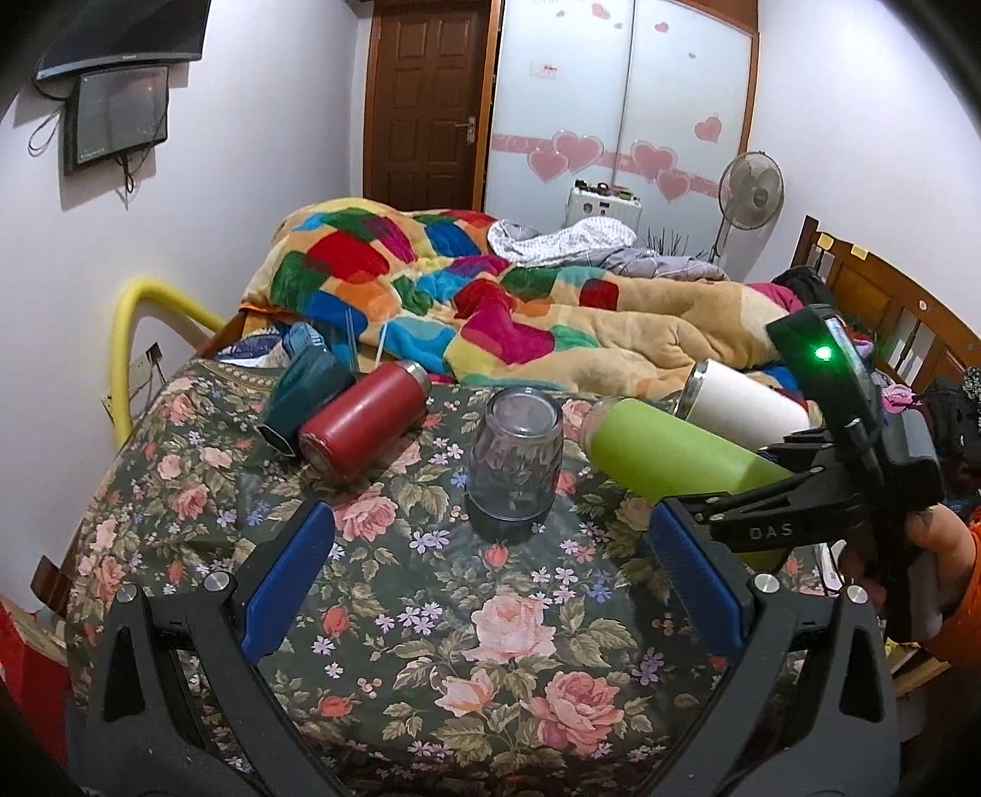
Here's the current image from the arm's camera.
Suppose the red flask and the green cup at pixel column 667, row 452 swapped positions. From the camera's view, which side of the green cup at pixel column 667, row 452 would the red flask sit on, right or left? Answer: right
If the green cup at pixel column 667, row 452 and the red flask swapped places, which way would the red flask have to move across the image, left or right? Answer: right
